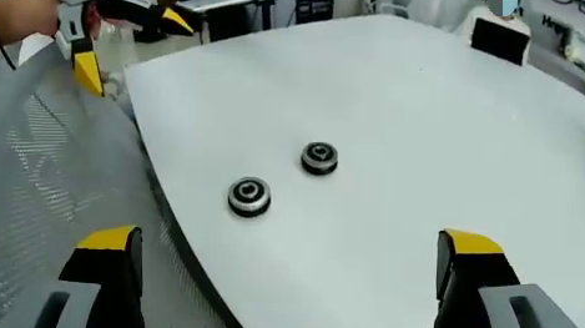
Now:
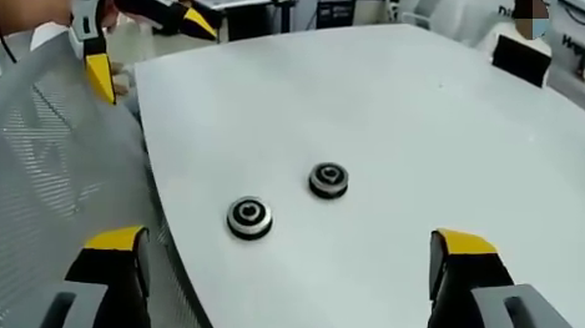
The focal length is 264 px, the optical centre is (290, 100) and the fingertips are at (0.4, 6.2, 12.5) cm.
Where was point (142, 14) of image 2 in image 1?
[123, 18]
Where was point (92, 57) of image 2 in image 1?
[81, 56]
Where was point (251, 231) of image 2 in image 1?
[251, 208]
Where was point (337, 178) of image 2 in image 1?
[327, 156]
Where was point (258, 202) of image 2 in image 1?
[256, 181]
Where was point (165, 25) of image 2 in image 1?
[145, 27]
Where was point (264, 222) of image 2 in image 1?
[263, 200]
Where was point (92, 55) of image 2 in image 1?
[81, 53]
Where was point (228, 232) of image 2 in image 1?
[230, 210]
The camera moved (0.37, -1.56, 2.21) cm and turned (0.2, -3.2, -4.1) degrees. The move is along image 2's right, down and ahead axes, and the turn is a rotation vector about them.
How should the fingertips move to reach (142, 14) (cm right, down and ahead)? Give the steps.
In image 1: (123, 18)
Lens distortion: too large to triangulate
Depth by eye ≈ 25.4 cm
Right of the camera ≈ -16.7 cm
Down from the camera ≈ -9.8 cm
Offset = (right, down, depth) - fingertips = (-16.7, -9.8, 25.4) - (0.4, 6.2, 12.5) = (-17.1, -16.0, 12.9) cm
If I closed now, would that point be between the fingertips? no
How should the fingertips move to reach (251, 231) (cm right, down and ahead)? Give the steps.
In image 1: (251, 208)
Lens distortion: too large to triangulate
Depth by eye ≈ 21.3 cm
Right of the camera ≈ -3.5 cm
Down from the camera ≈ 11.6 cm
Offset = (right, down, depth) - fingertips = (-3.5, 11.6, 21.3) - (0.4, 6.2, 12.5) = (-3.9, 5.4, 8.8) cm
If I closed now, would that point be between the fingertips? no
